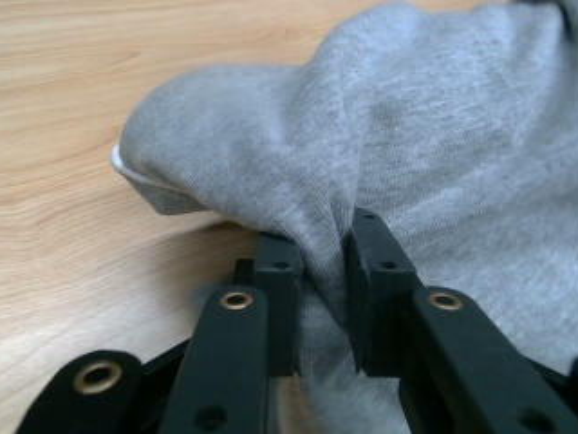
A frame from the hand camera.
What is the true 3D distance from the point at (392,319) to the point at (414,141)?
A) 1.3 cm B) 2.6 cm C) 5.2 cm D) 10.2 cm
C) 5.2 cm
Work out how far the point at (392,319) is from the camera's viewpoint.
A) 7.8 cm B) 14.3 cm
A) 7.8 cm
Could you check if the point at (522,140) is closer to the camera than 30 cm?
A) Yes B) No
A) Yes
